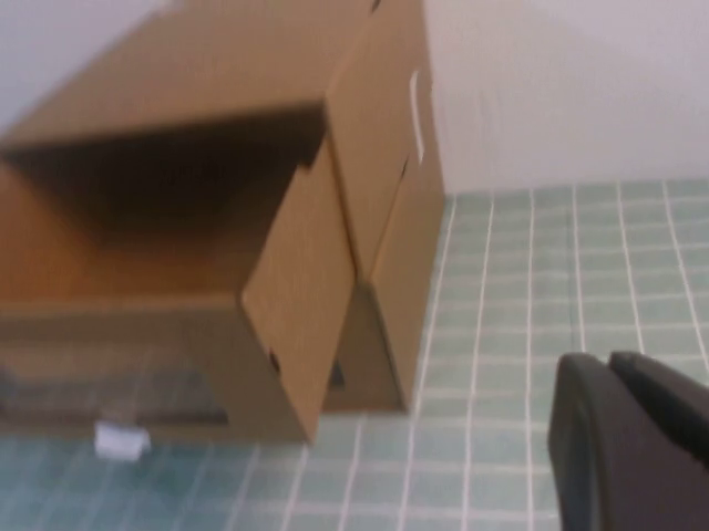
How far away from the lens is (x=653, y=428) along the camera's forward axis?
84 millimetres

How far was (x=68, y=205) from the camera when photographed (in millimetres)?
605

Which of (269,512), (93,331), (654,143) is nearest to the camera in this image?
(93,331)

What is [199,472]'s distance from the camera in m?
0.565

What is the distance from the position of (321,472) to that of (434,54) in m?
0.454

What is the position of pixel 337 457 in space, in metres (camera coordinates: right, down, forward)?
(-0.007, 0.150, 0.545)

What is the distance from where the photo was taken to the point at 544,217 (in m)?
0.734

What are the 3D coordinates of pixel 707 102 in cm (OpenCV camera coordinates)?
(37.2, -17.6, 69.5)

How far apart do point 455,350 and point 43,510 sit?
38.1cm

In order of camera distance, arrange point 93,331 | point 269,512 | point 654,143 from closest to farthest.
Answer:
point 93,331 < point 269,512 < point 654,143

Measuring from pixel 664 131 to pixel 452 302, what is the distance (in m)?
0.305

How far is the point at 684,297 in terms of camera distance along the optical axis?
1.959 ft

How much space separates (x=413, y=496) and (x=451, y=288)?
9.36 inches

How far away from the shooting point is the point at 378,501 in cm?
50.5

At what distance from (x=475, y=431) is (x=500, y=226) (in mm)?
280

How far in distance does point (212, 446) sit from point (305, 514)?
11.8cm

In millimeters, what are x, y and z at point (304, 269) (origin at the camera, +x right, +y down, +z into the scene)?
(-25, -2, 397)

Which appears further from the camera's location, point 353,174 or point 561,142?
point 561,142

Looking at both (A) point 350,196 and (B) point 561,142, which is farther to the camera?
(B) point 561,142

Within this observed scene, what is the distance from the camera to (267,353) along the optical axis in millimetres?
352

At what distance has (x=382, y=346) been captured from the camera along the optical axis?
0.536 m

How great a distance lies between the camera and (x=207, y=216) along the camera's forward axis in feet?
2.067
